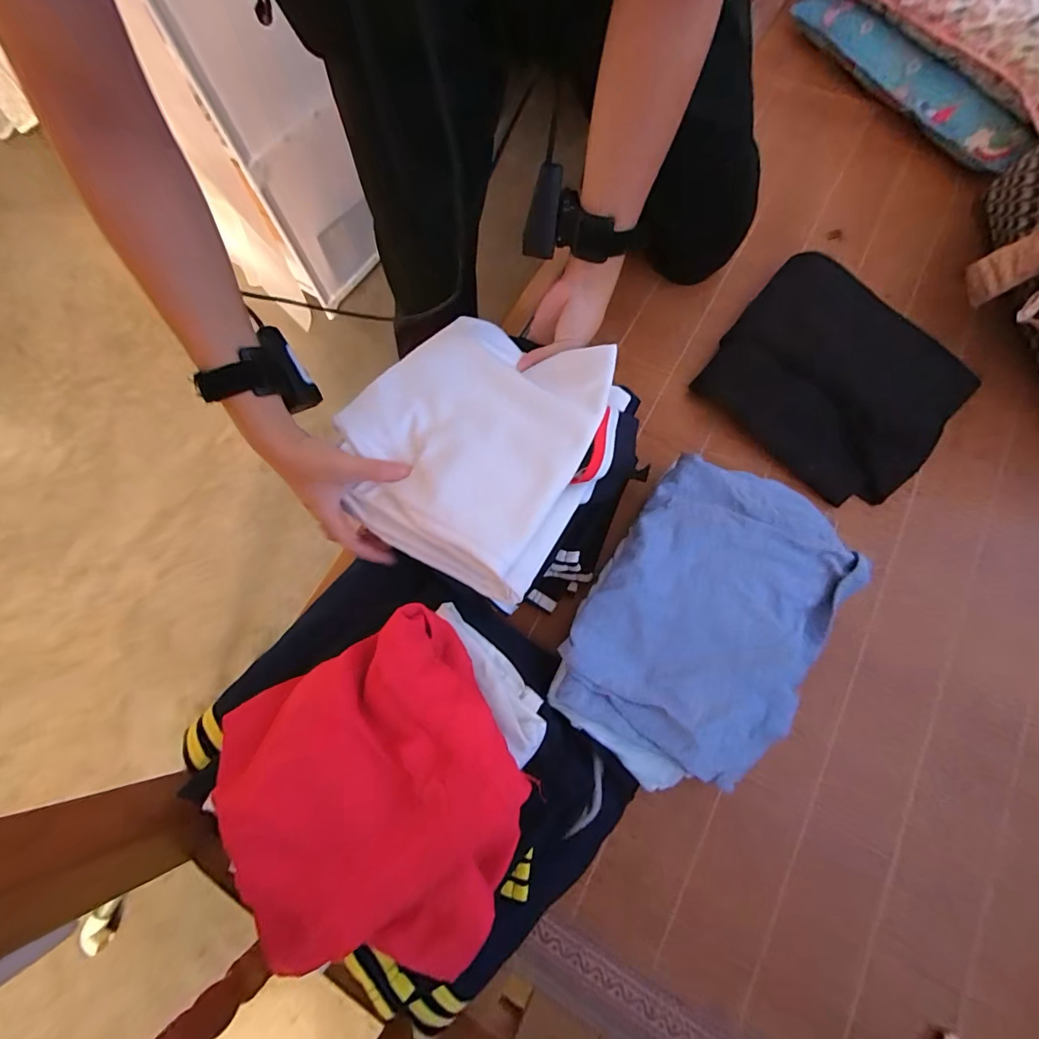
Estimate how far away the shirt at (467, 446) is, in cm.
39.7
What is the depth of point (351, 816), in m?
0.272
